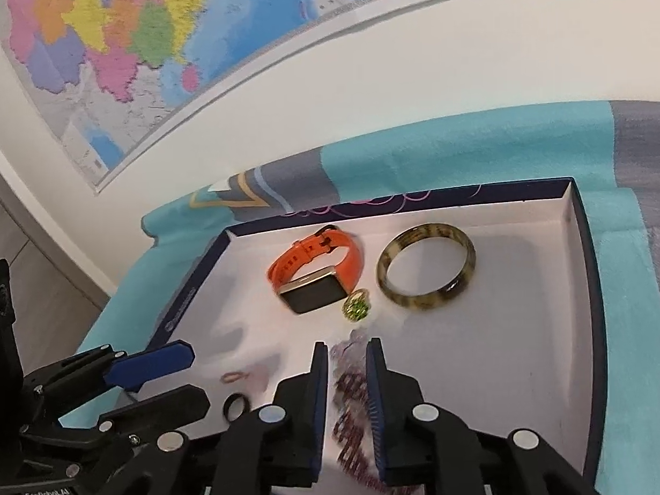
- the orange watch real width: 6.1 cm
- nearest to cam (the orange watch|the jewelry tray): the jewelry tray
